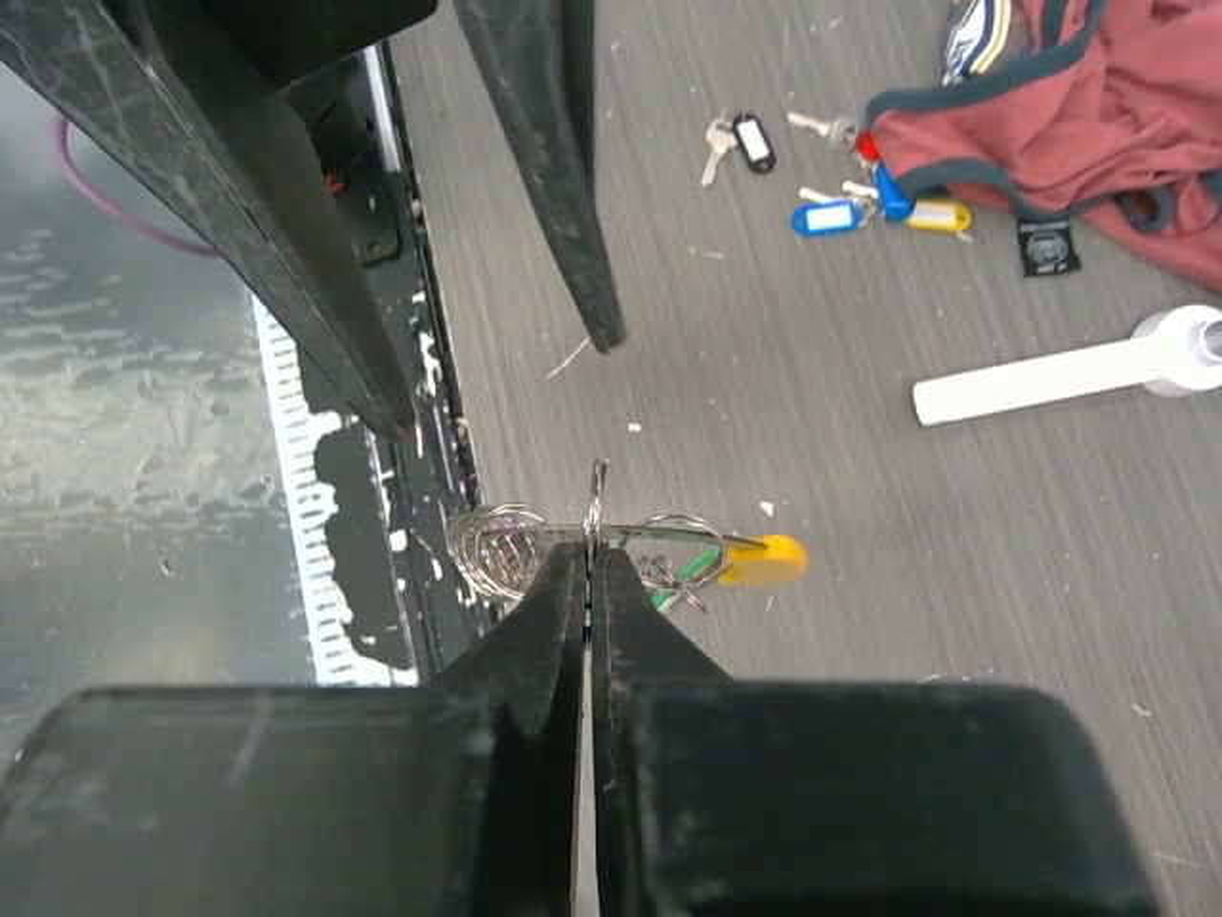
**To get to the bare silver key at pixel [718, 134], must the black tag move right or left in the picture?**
left

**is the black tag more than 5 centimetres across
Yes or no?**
no

